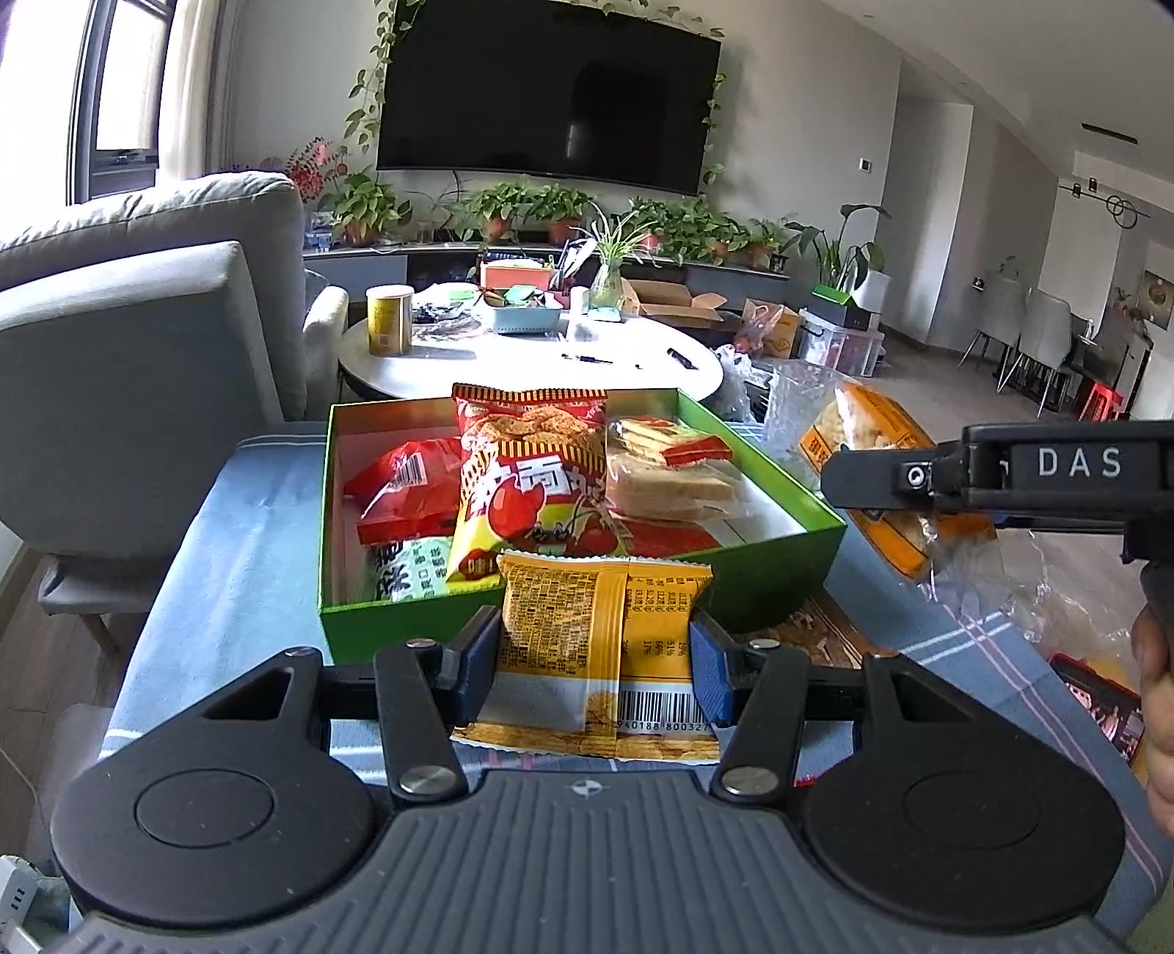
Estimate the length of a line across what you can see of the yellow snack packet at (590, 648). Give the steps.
Physical size: about 4.9 cm
Edge pixels: (584, 755), (596, 558)
Size in the image = sqrt((596 - 584)^2 + (755 - 558)^2) = 197 px
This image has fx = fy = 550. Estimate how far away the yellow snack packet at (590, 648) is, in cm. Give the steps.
Depth = focal length * physical size / size in the image = 550 * 4.9 / 197 = 13.7 cm
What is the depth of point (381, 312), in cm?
86.0
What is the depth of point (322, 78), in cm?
162.7
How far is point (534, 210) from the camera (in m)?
2.175
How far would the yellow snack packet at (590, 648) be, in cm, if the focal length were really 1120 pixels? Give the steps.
Depth = focal length * physical size / size in the image = 1120 * 4.9 / 197 = 27.9 cm
